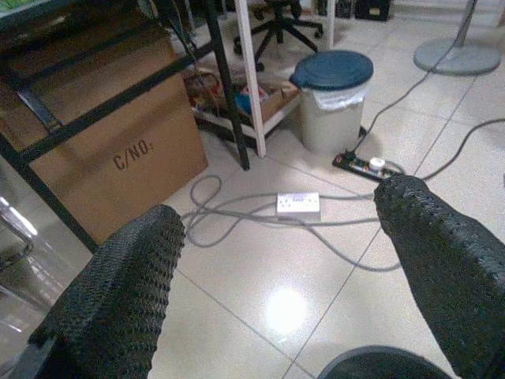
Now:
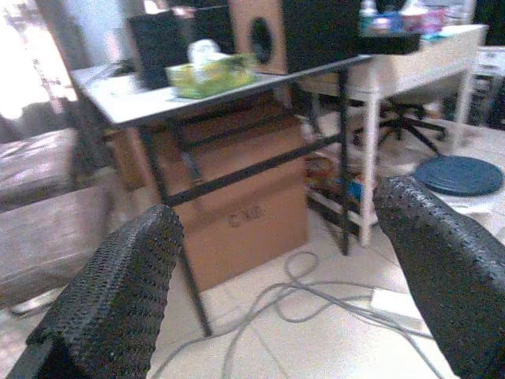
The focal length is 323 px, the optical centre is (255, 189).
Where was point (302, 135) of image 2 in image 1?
[173, 48]
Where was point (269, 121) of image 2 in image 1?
[127, 37]
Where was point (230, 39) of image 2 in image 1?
out of view
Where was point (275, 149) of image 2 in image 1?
[145, 70]
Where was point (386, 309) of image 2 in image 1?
[289, 211]
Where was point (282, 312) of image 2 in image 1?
[195, 240]
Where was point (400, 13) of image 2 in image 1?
out of view
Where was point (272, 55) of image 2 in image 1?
out of view
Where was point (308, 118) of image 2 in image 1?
[174, 26]
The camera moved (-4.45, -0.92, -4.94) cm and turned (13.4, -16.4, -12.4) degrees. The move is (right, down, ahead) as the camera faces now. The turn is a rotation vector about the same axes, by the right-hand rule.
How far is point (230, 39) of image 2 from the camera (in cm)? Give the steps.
Same point in image 1: out of view, so can't triangulate
Estimated depth ≈ 92.4 cm
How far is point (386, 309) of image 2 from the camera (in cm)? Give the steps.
Same point in image 1: (289, 211)
Lens distortion: small
Corrected for the turn = (289, 211) rotated by (-13.4, 16.4, 12.4) degrees = (377, 313)
Shift in x = 377 − 386 = -9 px, too small to triangulate
Estimated depth ≈ 93.1 cm
